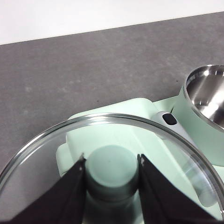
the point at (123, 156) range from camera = 12 centimeters
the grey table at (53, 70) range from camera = 55 centimeters
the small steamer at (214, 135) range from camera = 31 centimeters
